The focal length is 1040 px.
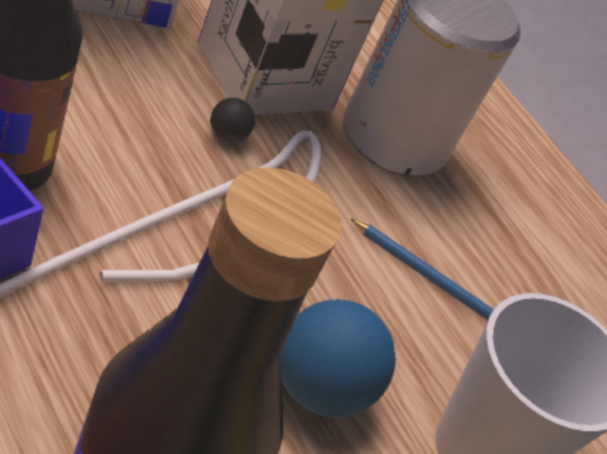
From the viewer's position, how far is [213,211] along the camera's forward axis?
0.58 meters

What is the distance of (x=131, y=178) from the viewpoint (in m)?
0.57

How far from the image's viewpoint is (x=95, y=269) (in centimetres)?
52.4

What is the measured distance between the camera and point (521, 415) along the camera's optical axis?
0.45 m

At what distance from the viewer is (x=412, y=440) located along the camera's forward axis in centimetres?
51.6

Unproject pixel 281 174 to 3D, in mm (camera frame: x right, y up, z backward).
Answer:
(-6, 13, -266)

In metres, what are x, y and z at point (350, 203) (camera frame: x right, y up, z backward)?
(0.028, 0.014, -0.620)

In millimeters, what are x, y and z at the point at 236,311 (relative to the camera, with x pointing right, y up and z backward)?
(-17, -21, -263)

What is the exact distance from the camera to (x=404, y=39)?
594 mm

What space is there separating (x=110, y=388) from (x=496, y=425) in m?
0.22

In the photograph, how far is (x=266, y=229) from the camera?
25.1 centimetres

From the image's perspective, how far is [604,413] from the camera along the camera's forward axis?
48.0 centimetres

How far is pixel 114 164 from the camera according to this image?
0.58 metres
